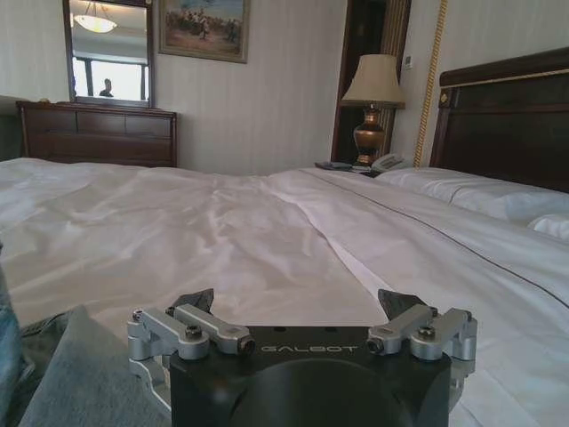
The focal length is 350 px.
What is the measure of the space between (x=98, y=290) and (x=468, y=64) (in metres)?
2.020

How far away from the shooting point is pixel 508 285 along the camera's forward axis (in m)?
0.462

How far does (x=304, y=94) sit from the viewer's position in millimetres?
3518

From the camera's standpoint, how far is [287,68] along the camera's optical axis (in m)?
3.419

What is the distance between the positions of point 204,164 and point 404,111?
6.485 feet

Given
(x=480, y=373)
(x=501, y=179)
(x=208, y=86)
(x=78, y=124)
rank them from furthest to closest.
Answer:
(x=208, y=86), (x=78, y=124), (x=501, y=179), (x=480, y=373)

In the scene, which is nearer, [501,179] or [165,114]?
[501,179]

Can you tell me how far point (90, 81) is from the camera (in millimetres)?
3065

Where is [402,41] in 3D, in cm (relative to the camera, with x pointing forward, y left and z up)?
(240.3, -84.5, 121.7)

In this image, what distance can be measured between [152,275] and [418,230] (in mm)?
477

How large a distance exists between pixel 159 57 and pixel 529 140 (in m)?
2.976

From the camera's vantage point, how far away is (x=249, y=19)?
10.593 feet

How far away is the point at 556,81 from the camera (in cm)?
132.0

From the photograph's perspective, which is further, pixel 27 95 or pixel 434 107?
pixel 27 95

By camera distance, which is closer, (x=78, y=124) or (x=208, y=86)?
(x=78, y=124)

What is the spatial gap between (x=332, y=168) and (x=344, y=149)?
1.444m

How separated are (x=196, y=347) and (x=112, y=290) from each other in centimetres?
42.4

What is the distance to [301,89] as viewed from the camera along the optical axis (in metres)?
3.498

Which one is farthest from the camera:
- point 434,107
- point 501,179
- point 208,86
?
point 208,86

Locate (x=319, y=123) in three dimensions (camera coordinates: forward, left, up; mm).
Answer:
(3626, -404, 968)

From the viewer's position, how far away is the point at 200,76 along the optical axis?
128.86 inches

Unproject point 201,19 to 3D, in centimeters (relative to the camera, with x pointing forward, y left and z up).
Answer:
(313.8, 72.3, 179.2)

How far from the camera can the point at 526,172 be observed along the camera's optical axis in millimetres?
1441
